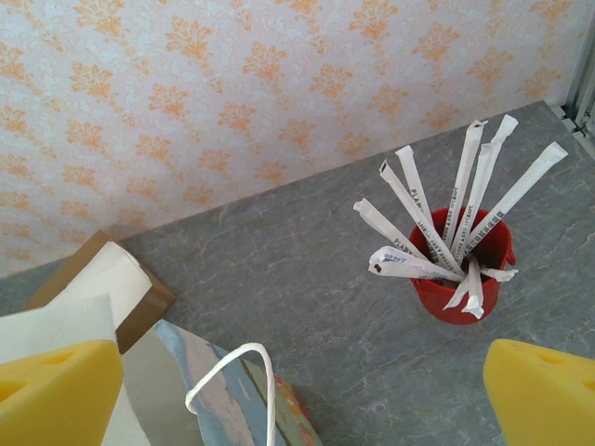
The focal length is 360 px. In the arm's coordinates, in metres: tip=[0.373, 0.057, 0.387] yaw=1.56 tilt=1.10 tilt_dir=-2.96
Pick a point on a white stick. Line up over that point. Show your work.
White stick: at (554, 152)
Going straight down, the gripper lands at: (424, 444)
Gap right in the picture ≈ 0.156 m
Gap up in the picture ≈ 0.193 m
Picture right, in the arm's axes = (cos(yaw), sin(yaw)) = (cos(1.56), sin(1.56)) = (0.011, 1.000)
Picture up, in the arm's axes = (-sin(yaw), cos(yaw)) = (-1.000, 0.011)
Move = gap right × picture right + gap up × picture up = 0.156 × (0.011, 1.000) + 0.193 × (-1.000, 0.011) = (-0.191, 0.158) m
New position = tip + move = (0.373, 0.057) + (-0.191, 0.158) = (0.182, 0.215) m
Distance to move = √((-0.191)² + 0.158²) = 0.248 m
Lined up before the move (within 0.02 m)? 0.248 ≥ 0.02, so no
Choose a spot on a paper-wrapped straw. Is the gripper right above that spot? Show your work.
Paper-wrapped straw: at (370, 214)
Going straight down, the gripper lands at: (424, 444)
Gap right in the picture ≈ -0.001 m
Gap up in the picture ≈ 0.167 m
Picture right, in the arm's axes = (cos(yaw), sin(yaw)) = (cos(1.56), sin(1.56)) = (0.011, 1.000)
Picture up, in the arm's axes = (-sin(yaw), cos(yaw)) = (-1.000, 0.011)
Move = gap right × picture right + gap up × picture up = -0.001 × (0.011, 1.000) + 0.167 × (-1.000, 0.011) = (-0.167, 0.001) m
New position = tip + move = (0.373, 0.057) + (-0.167, 0.001) = (0.206, 0.058) m
Distance to move = √((-0.167)² + 0.001²) = 0.167 m
Lined up (within 0.02 m)? 0.167 ≥ 0.02, so no
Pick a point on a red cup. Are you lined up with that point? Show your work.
Red cup: at (493, 251)
Going straight down, the gripper lands at: (424, 444)
Gap right in the picture ≈ 0.109 m
Gap up in the picture ≈ 0.172 m
Picture right, in the arm's axes = (cos(yaw), sin(yaw)) = (cos(1.56), sin(1.56)) = (0.011, 1.000)
Picture up, in the arm's axes = (-sin(yaw), cos(yaw)) = (-1.000, 0.011)
Move = gap right × picture right + gap up × picture up = 0.109 × (0.011, 1.000) + 0.172 × (-1.000, 0.011) = (-0.171, 0.111) m
New position = tip + move = (0.373, 0.057) + (-0.171, 0.111) = (0.202, 0.168) m
Distance to move = √((-0.171)² + 0.111²) = 0.204 m
Lined up (within 0.02 m)? 0.204 ≥ 0.02, so no
